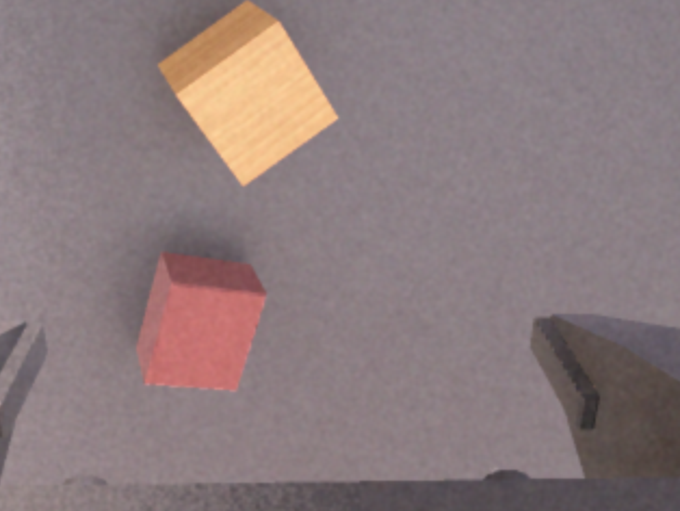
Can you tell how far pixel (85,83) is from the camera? Approx. 0.320 m.
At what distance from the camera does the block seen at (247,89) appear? Approx. 0.298 m.
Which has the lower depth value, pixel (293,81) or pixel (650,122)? Pixel (293,81).
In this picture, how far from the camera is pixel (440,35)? Approx. 0.369 m.
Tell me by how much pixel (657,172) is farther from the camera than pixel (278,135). Approx. 0.143 m.
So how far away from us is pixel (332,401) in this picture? Approx. 0.447 m.
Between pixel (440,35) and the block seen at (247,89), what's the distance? Approx. 0.115 m.
